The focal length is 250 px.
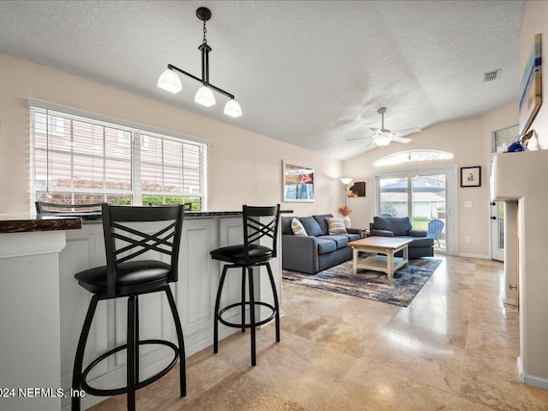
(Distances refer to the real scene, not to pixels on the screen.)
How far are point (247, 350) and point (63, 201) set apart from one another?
7.88 feet

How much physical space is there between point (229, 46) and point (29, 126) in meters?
2.04

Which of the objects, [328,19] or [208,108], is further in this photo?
[208,108]

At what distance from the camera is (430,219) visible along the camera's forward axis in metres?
5.82

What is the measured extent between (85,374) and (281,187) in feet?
14.4

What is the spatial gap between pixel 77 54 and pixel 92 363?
2658 millimetres

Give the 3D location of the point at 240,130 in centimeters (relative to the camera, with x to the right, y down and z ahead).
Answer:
(-57, -130, 440)

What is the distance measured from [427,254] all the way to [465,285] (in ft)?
5.44

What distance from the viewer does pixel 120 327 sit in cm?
152

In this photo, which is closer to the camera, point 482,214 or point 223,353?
point 223,353

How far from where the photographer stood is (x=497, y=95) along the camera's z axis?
4195 millimetres

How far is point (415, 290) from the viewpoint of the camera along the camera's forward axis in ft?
10.2

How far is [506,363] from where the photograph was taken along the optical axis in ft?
5.38

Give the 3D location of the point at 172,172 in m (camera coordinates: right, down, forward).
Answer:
(-1.38, -0.45, 3.56)

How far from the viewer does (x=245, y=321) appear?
2191mm

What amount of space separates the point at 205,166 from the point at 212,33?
5.99 ft

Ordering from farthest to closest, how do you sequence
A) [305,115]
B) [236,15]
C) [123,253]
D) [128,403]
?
[305,115] > [236,15] > [123,253] > [128,403]

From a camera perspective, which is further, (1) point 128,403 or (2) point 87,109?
(2) point 87,109

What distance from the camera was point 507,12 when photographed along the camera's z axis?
238 cm

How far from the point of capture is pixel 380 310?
2539 mm

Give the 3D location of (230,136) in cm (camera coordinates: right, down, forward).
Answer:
(-71, -115, 424)

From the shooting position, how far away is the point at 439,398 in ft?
4.45

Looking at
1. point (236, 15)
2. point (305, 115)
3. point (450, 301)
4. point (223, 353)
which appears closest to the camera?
point (223, 353)
